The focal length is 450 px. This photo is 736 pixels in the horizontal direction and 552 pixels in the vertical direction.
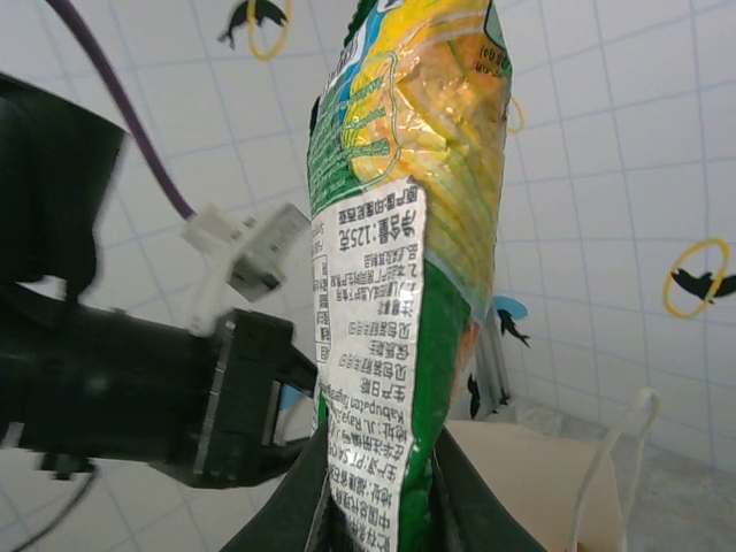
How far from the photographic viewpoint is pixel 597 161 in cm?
54.9

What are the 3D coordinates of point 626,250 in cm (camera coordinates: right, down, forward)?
(31.8, -3.3, 55.9)

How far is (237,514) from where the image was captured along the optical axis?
23.29 inches

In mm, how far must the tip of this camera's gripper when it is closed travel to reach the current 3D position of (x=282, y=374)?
113

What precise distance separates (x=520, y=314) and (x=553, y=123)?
30.8 centimetres

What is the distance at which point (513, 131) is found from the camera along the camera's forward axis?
627mm

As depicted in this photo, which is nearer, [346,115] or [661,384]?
[346,115]

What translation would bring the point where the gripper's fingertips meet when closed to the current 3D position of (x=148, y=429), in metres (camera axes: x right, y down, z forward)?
(-0.087, 0.024, 0.075)

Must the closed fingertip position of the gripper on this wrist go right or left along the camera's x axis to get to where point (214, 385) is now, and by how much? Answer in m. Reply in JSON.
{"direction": "left", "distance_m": 0.063}

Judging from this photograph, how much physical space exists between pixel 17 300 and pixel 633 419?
709 millimetres

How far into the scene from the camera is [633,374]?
2.012 ft

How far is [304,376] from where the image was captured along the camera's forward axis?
0.705 feet

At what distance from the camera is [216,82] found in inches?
21.00

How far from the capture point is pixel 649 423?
0.606m

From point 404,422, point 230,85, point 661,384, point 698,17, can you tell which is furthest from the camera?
point 661,384

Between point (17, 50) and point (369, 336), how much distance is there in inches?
21.67

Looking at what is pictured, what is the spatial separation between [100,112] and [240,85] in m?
0.160

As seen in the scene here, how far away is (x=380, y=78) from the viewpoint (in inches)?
2.54

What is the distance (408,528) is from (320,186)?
0.054 metres

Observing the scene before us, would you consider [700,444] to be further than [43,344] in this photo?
Yes

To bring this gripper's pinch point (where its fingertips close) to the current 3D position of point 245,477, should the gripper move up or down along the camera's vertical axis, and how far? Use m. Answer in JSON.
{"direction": "down", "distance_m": 0.043}

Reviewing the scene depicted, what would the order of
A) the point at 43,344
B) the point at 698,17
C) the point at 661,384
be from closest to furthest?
1. the point at 43,344
2. the point at 698,17
3. the point at 661,384

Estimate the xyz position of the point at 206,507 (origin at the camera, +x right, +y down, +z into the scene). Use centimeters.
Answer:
(-21.1, 29.4, 56.8)

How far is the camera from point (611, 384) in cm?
64.7

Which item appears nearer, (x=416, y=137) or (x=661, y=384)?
(x=416, y=137)

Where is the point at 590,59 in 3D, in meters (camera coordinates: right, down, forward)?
(0.251, -0.250, 0.512)

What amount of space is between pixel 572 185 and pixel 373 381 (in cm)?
60.1
